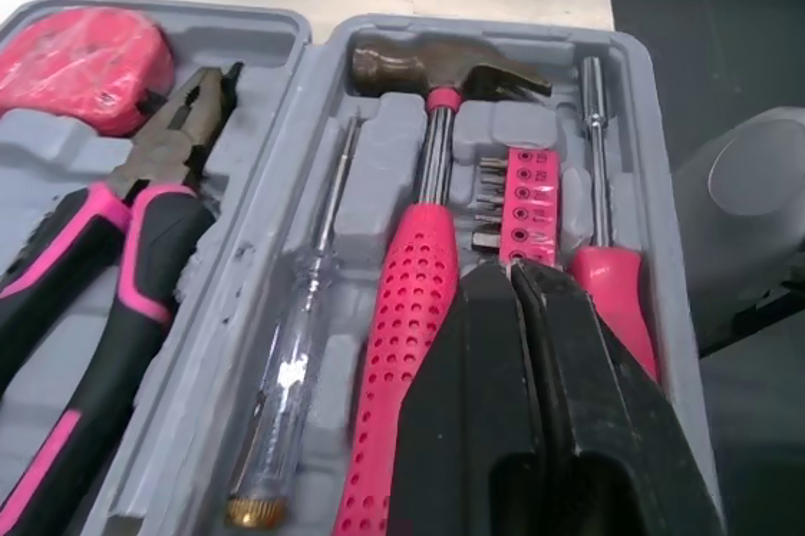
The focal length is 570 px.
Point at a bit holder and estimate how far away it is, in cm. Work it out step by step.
Location: (514, 204)
Edges: (477, 201), (558, 209)
Apparent size = sqrt((558 - 477)^2 + (209 - 201)^2) = 81 px
True size ≈ 2.5 cm
Depth = focal length * true size / apparent size = 570 * 2.5 / 81 = 17.6 cm
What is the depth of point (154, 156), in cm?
17.9
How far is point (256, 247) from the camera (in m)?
0.155
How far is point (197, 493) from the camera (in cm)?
12.0
